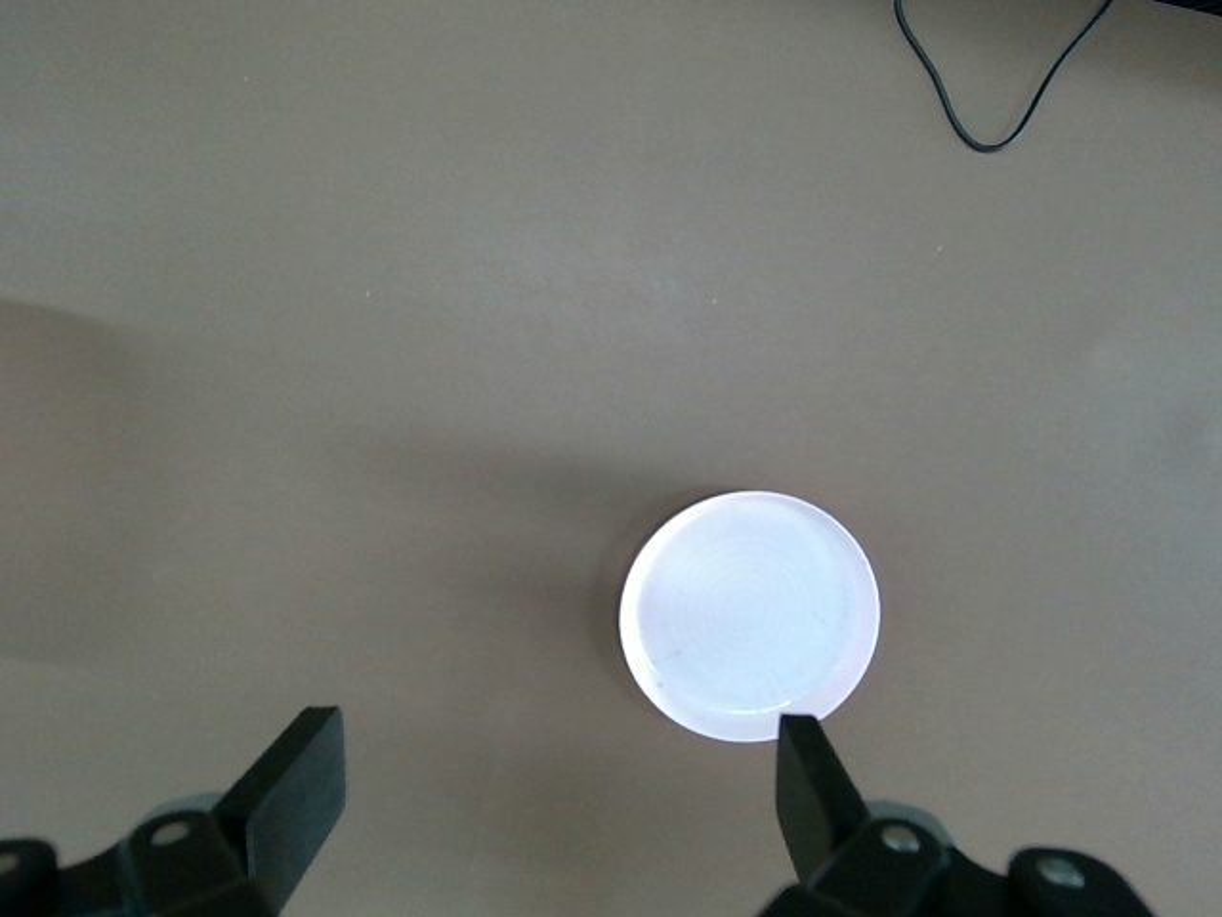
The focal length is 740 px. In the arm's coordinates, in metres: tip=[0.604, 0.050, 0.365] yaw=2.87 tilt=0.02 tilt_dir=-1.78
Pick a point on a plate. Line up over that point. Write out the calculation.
Plate: pixel (749, 606)
Where the gripper would land: (596, 495)
Error right in the image ≈ 0.110 m
Error up in the image ≈ -0.081 m
Image right, in the arm's axes = (cos(yaw), sin(yaw)) = (cos(2.87), sin(2.87)) = (-0.963, 0.268)
Image up, in the arm's axes = (-sin(yaw), cos(yaw)) = (-0.268, -0.963)
Move = error right · image right + error up · image up = 0.110 · (-0.963, 0.268) + (-0.081) · (-0.268, -0.963) = (-0.084, 0.107) m
New position = tip + move = (0.604, 0.050) + (-0.084, 0.107) = (0.520, 0.157) m
Length of the move = √((-0.084)² + 0.107²) = 0.136 m
Already lined up (within 0.02 m)? 0.136 ≥ 0.02, so no
